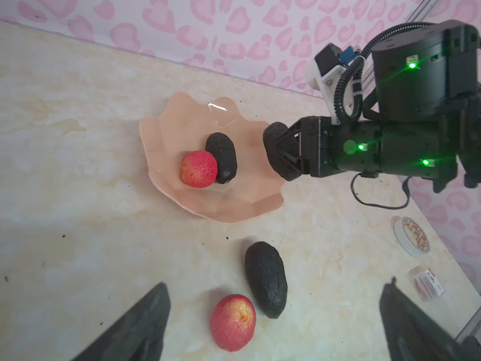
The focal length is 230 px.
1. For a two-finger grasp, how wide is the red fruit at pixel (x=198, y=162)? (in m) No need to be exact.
About 0.05 m, judging by the image.
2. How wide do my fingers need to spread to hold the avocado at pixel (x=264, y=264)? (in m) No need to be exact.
About 0.05 m across.
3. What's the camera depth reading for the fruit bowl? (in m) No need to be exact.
Approximately 0.39 m.
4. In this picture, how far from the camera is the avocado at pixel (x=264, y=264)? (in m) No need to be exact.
It's about 0.31 m away.
